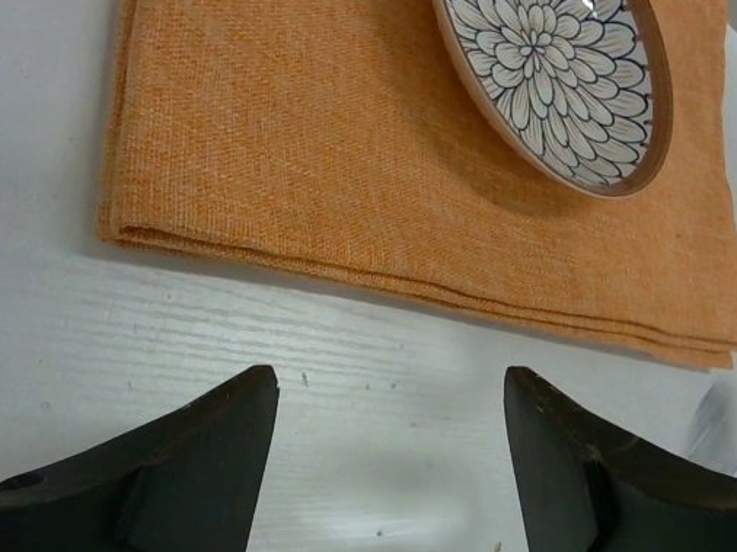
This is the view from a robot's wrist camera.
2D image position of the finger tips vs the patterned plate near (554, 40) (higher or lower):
Lower.
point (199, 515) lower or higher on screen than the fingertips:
Lower.
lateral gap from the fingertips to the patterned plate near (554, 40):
9cm to the right.
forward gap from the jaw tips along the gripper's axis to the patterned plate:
27cm.
